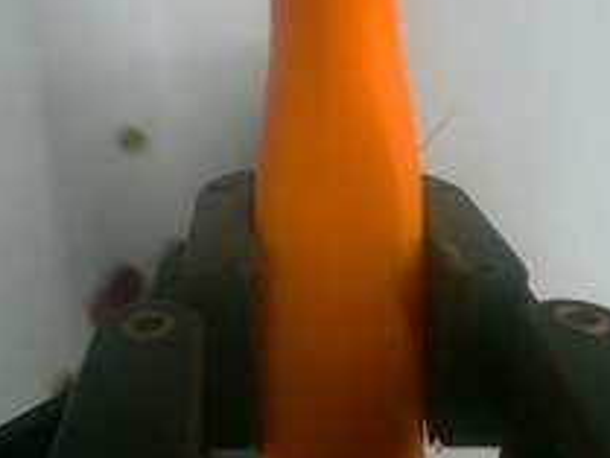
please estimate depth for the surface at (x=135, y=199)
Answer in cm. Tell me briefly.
About 13.5 cm.
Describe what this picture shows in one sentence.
A dark two-jaw gripper is holding a smooth orange object over a pale surface, with a few small blurry things off to the left.
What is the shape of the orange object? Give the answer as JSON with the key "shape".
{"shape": "long, with gently curved sides, narrower towards the top"}
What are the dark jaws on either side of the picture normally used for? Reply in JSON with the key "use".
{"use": "gripping and holding objects"}
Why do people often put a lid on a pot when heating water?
A lid keeps the heat in, so the water boils sooner.
